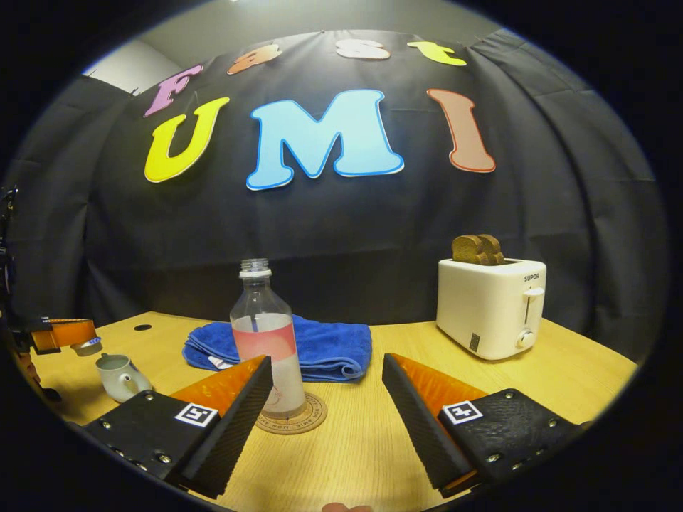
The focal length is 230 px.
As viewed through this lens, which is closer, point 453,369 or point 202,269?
point 453,369

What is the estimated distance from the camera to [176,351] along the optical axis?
0.328 meters

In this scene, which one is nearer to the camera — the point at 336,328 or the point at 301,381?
the point at 301,381

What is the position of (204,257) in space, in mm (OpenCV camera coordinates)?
(-349, 3, 508)

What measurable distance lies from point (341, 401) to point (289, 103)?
0.736 metres

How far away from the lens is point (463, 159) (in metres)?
0.456

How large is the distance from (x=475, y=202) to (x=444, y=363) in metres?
0.403

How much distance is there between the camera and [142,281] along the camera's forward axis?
1.731ft

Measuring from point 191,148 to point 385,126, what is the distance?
536mm

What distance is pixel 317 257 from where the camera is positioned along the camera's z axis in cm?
48.9

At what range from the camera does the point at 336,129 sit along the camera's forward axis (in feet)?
1.538

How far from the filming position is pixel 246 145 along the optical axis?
48.5cm

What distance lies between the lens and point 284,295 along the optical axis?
0.502 meters

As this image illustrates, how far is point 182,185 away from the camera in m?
0.495

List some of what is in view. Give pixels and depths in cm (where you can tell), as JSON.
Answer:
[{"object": "coaster", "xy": [298, 421], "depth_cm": 18.0}, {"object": "teapot", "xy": [119, 375]}, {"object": "toaster", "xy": [491, 306], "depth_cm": 26.2}, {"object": "folded blue towel", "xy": [326, 348], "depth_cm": 33.3}, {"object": "water bottle", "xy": [266, 334]}]

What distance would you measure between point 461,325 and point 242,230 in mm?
510

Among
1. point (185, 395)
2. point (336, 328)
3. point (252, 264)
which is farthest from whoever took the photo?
point (336, 328)

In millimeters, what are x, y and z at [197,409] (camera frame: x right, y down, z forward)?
(-56, 70, 57)
